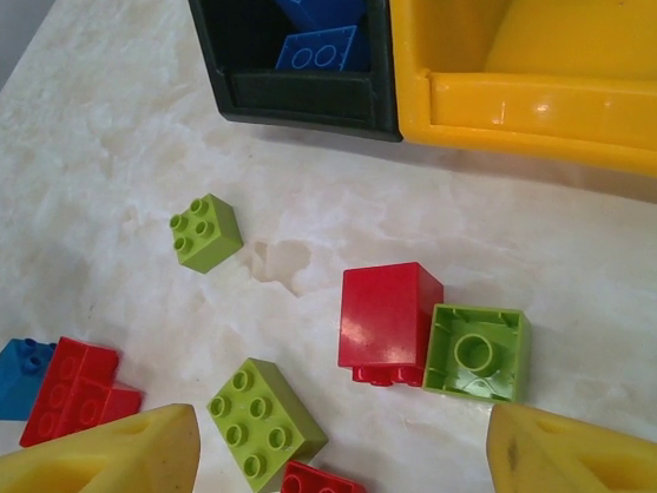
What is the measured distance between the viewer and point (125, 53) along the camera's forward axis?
0.426 m

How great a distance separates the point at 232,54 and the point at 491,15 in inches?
5.28

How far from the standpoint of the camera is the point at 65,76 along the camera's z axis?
0.478 meters

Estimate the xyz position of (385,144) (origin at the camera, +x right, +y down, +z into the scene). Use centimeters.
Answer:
(2.9, -5.2, 23.9)

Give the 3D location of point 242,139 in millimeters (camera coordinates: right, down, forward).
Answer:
(-55, -68, 298)

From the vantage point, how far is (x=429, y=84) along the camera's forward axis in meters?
0.178

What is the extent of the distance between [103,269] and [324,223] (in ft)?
0.588

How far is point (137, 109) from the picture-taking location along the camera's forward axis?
38.0 cm

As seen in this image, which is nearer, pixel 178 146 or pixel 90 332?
pixel 90 332

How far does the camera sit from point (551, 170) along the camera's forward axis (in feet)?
0.623

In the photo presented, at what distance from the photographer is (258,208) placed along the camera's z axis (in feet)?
0.884

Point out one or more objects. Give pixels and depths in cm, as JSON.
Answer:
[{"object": "red brick", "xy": [388, 319], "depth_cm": 17.0}, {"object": "lime six-stud brick", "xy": [264, 422], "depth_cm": 19.5}, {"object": "upturned lime brick", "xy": [477, 352], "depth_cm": 16.7}]

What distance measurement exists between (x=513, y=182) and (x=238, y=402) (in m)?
0.154

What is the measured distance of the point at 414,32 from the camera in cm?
17.1

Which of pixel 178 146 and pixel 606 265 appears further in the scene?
pixel 178 146

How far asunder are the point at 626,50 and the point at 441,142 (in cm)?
8.7

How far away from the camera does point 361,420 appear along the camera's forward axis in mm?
194
